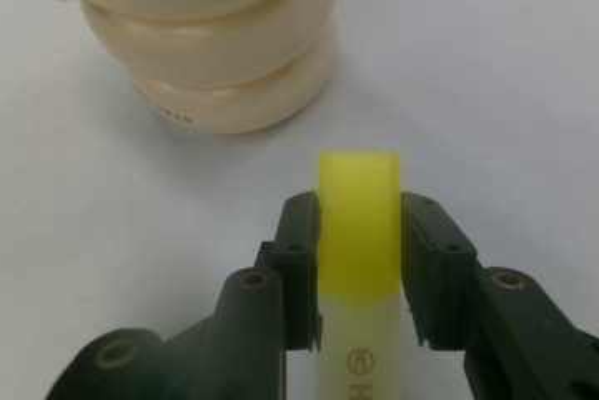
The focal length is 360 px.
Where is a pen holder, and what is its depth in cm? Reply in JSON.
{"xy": [215, 57], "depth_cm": 12.8}
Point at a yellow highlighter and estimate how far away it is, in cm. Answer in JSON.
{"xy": [360, 242], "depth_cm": 9.3}
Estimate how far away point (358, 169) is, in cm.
9.2
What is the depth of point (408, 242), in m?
0.09
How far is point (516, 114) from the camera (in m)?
0.18
